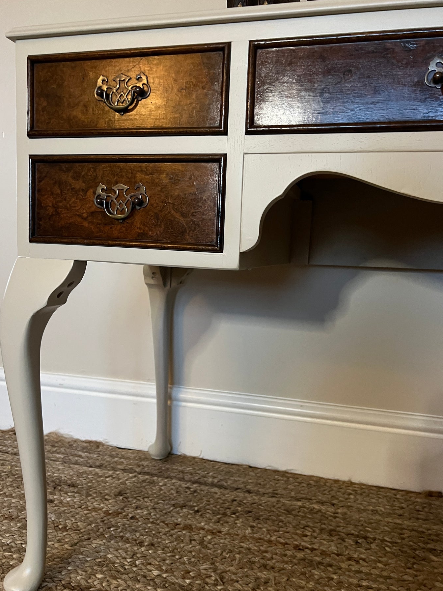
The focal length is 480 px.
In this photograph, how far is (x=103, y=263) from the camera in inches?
49.9

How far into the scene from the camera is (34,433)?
708 mm

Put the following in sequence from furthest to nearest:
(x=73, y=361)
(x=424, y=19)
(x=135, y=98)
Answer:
(x=73, y=361), (x=135, y=98), (x=424, y=19)

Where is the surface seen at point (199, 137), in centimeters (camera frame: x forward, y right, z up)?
(64, -3, 21)

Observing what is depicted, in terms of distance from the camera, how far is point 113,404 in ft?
4.09

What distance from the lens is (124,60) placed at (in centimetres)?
66

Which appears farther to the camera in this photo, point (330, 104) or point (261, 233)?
point (261, 233)

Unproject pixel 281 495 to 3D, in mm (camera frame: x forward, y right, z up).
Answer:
(1012, 126, -425)

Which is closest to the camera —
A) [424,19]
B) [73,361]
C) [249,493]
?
[424,19]

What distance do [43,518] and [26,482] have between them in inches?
2.3

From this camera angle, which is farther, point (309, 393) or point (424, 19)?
point (309, 393)

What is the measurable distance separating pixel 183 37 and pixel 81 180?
238 millimetres

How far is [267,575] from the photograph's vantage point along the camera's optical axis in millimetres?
761

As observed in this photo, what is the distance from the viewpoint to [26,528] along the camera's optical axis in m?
0.86

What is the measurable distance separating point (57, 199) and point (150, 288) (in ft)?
1.35

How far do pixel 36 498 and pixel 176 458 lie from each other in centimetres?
52

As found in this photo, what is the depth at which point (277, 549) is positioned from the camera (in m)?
0.83

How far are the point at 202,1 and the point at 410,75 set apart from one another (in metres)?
0.73

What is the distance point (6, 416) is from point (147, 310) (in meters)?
0.51

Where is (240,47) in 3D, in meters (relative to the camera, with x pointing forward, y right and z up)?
(0.62, 0.02, 0.32)

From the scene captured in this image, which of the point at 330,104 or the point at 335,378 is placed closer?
the point at 330,104

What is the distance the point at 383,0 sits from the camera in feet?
1.84

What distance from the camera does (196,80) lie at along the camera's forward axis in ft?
2.08
